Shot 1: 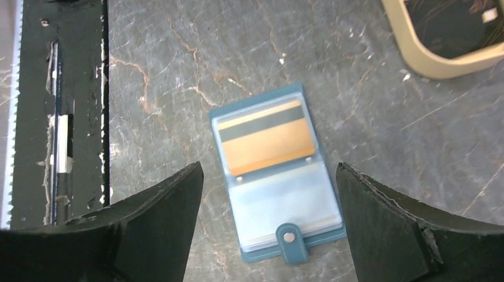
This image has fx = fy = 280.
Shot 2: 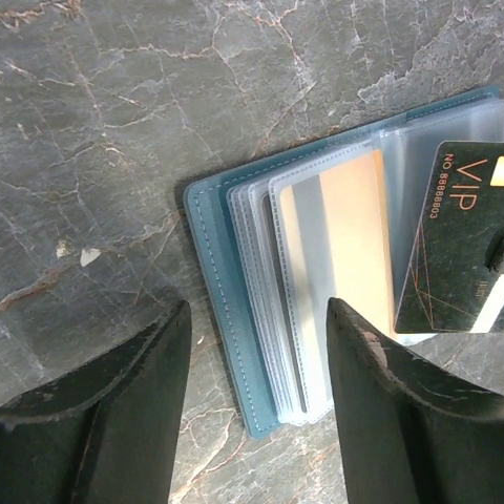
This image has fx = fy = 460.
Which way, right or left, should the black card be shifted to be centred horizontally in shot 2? left
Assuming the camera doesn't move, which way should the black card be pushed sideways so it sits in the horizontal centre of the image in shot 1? left
